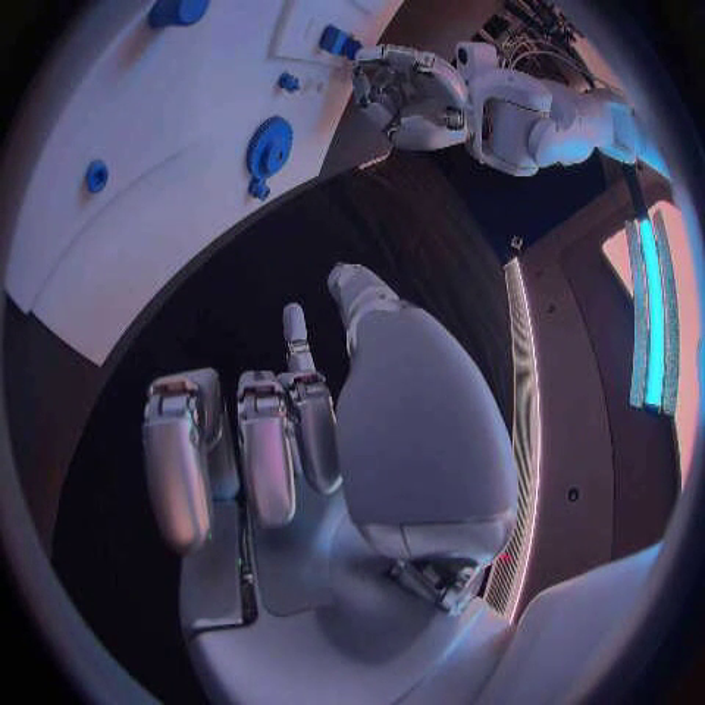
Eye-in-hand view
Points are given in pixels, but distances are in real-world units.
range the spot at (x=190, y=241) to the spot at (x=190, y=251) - 1.2 cm.
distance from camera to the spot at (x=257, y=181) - 17.6 cm.
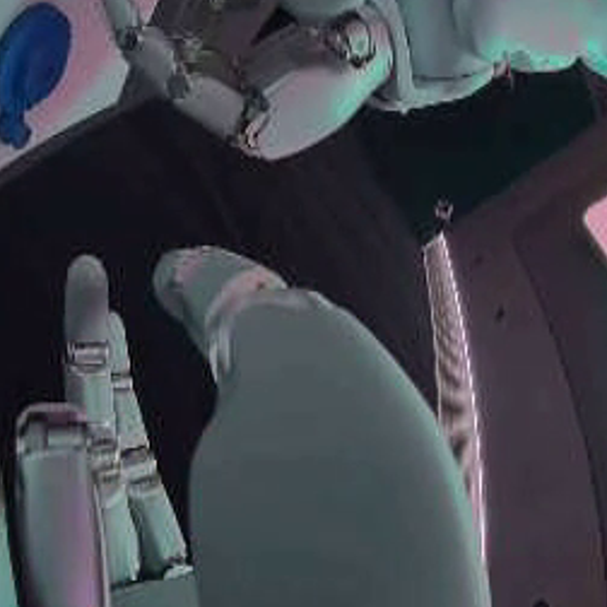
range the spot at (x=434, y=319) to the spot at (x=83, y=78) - 272.7 cm.
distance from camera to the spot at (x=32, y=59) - 12.5 cm.
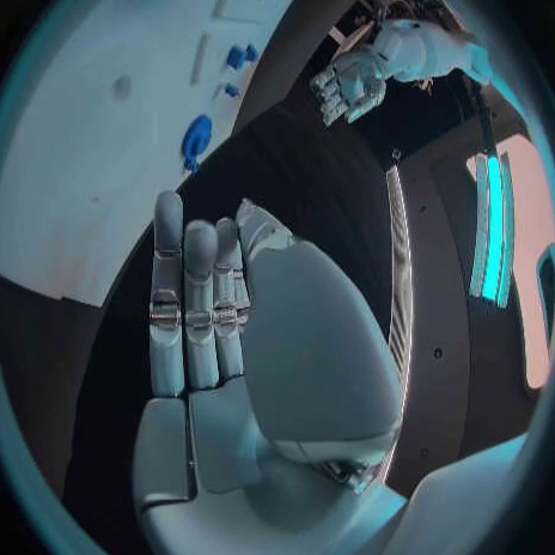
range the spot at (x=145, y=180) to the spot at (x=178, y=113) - 8.1 cm.
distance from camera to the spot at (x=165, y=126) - 12.8 cm.
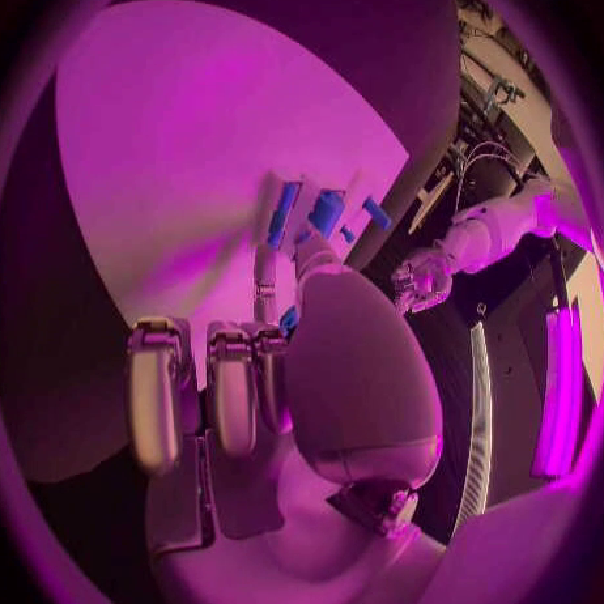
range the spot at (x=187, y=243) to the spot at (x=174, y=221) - 1.8 cm.
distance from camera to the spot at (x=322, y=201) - 13.3 cm.
